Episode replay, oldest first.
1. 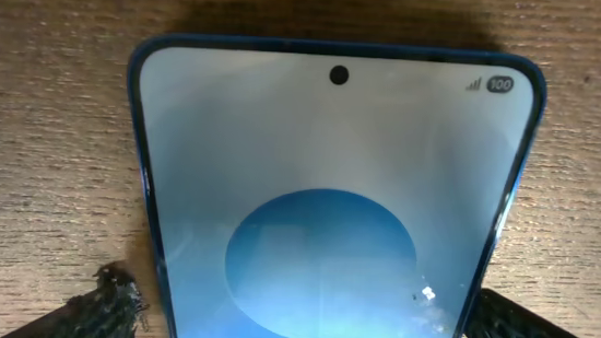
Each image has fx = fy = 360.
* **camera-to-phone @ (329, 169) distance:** 0.072 meters
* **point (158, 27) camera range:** 0.069 meters
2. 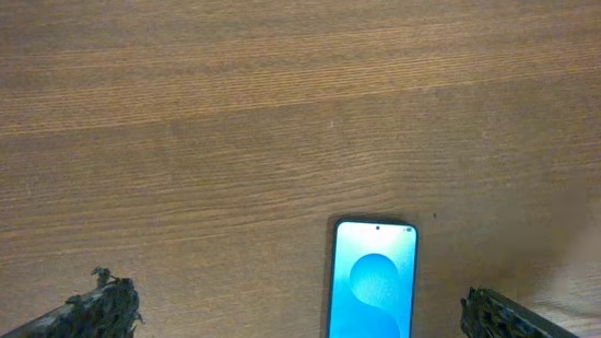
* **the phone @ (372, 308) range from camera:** 0.312 meters
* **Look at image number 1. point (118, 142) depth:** 0.080 meters
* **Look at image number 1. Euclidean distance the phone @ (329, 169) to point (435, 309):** 0.048 meters
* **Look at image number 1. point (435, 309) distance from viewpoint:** 0.088 meters
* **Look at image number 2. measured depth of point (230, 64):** 0.320 meters
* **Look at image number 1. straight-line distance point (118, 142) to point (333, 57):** 0.052 meters
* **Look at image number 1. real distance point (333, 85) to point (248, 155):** 0.021 meters
